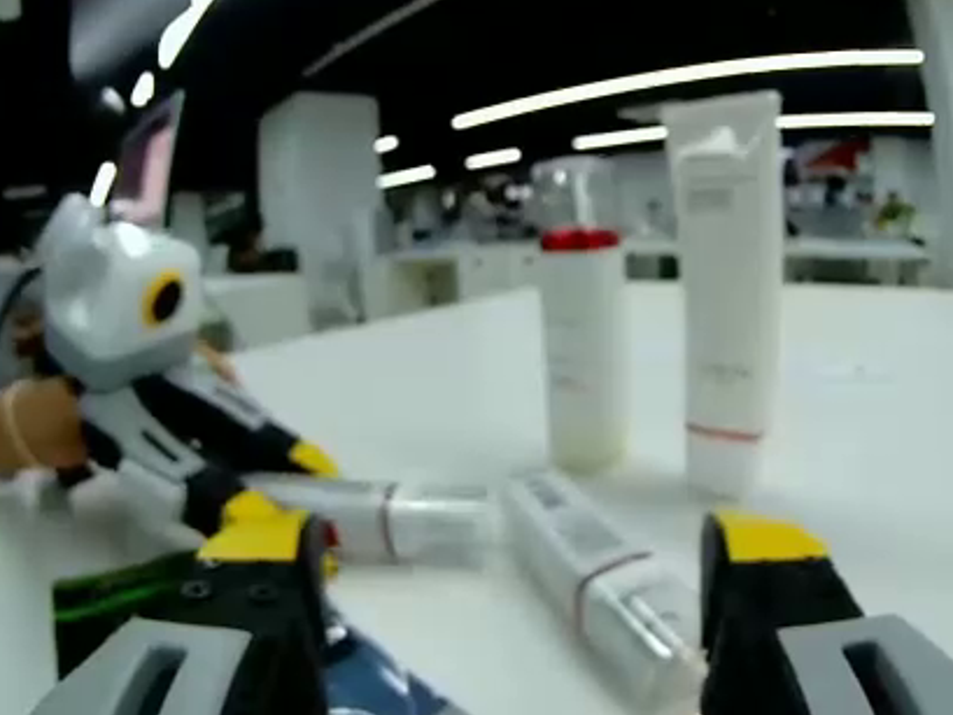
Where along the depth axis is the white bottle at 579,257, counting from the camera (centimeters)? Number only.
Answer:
24.1
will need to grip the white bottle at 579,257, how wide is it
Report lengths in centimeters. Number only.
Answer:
4.2
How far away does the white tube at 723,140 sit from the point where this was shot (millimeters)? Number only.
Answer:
194
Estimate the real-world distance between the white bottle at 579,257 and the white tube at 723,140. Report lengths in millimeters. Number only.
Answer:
89
